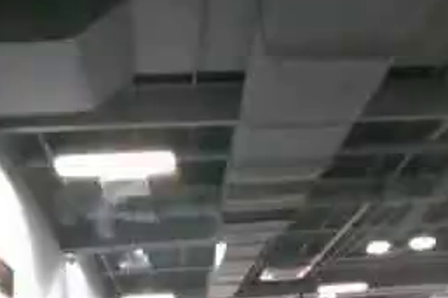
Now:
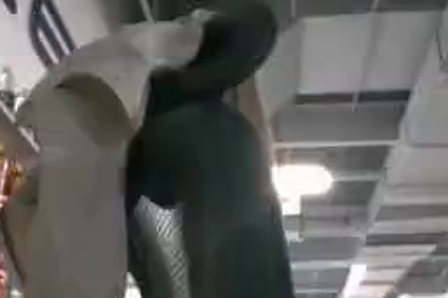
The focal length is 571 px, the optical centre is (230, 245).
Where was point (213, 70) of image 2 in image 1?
moved
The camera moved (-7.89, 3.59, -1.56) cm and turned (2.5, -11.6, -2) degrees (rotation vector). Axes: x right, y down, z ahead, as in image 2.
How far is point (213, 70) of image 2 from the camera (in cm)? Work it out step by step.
Same point in image 1: it moved, so can't triangulate
Depth ≈ 43.5 cm
